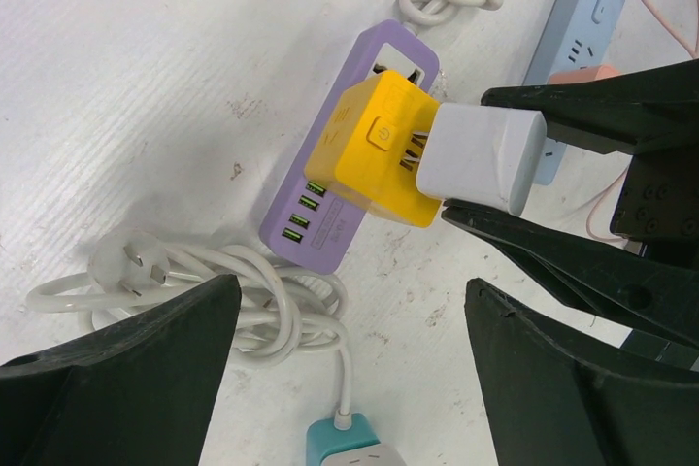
the light blue power strip at pixel (x=581, y=24) horizontal side vs hand: Right
Euclidean distance to the white charger block at pixel (x=486, y=140) from fingertips: 3.1 inches
gap fingertips the yellow socket cube at pixel (x=363, y=162): 2.8 inches
forward TCP travel left to the light blue power strip at pixel (x=581, y=24): 9.5 inches
